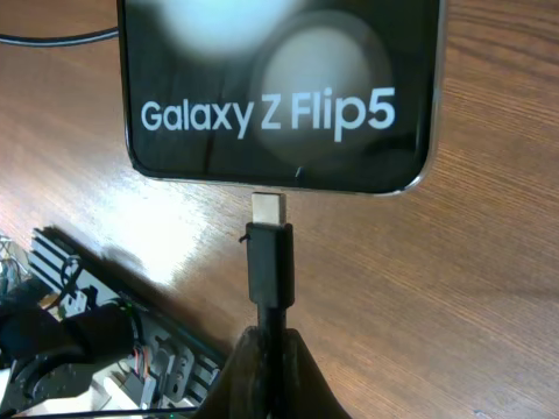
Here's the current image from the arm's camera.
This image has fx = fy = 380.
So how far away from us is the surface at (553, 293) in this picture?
About 25.7 centimetres
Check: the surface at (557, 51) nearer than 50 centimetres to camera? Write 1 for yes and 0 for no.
1
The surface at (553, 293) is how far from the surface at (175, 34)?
About 28.8 centimetres
